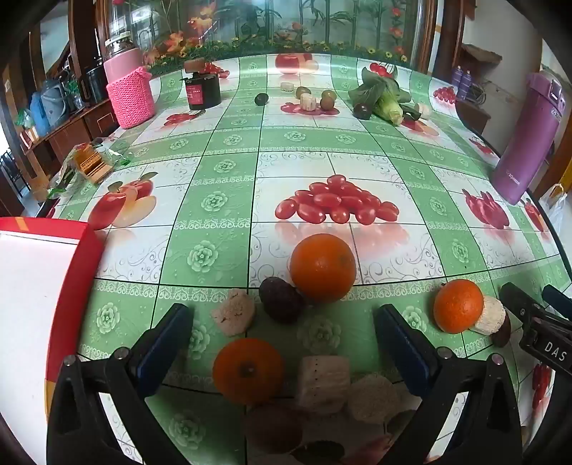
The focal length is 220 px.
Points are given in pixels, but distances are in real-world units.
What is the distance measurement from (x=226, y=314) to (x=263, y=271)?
0.04m

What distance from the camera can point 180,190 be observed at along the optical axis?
0.552 feet

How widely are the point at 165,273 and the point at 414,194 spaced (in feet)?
0.68

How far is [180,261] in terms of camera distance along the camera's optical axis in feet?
0.42

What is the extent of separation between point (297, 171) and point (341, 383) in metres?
0.16

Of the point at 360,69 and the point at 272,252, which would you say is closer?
the point at 272,252

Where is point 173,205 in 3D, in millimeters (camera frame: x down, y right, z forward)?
(-29, -87, 157)

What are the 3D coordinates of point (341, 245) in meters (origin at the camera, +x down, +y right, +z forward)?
(0.002, 0.027, 0.102)

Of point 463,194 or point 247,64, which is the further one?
point 247,64

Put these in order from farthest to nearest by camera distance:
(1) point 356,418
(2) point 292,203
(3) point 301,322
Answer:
(2) point 292,203, (3) point 301,322, (1) point 356,418

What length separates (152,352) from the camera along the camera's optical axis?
2.61 inches

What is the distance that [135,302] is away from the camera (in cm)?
11.1

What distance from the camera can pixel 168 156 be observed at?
204 millimetres

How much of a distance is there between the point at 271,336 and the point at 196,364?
42 mm

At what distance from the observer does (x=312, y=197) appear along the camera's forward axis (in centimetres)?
16.1

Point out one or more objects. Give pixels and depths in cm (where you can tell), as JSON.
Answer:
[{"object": "purple flask", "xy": [526, 140]}, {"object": "black jar", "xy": [202, 87], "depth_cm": 26.1}, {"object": "pale cube", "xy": [323, 383], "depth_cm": 6.9}, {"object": "pink knitted jar", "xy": [131, 95], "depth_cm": 23.3}, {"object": "pale chunk", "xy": [234, 311], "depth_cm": 10.0}, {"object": "dark passion fruit", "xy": [281, 298], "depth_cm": 10.2}]

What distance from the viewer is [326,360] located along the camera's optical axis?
0.253ft

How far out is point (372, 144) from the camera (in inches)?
8.62
